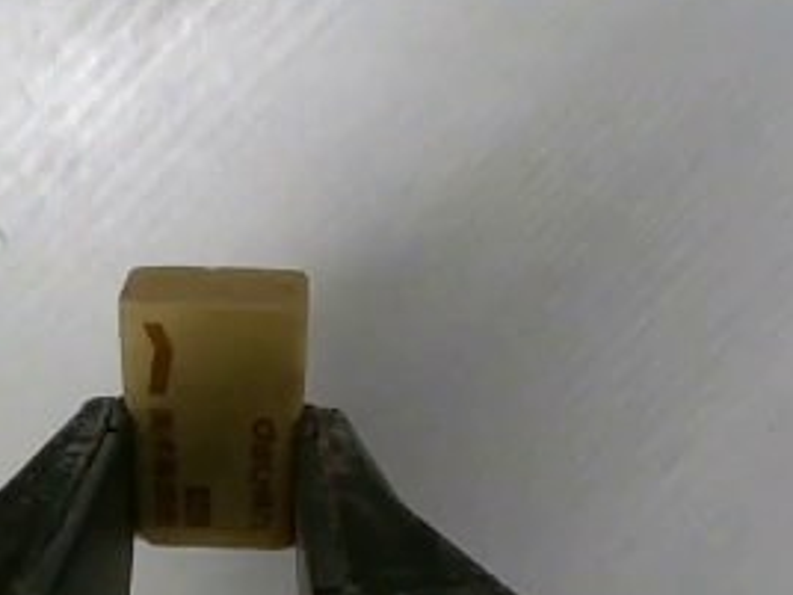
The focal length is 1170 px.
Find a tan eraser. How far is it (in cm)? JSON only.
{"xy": [211, 335], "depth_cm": 13.8}
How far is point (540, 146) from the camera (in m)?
0.247
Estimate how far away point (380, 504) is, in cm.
10.6
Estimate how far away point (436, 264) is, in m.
0.251
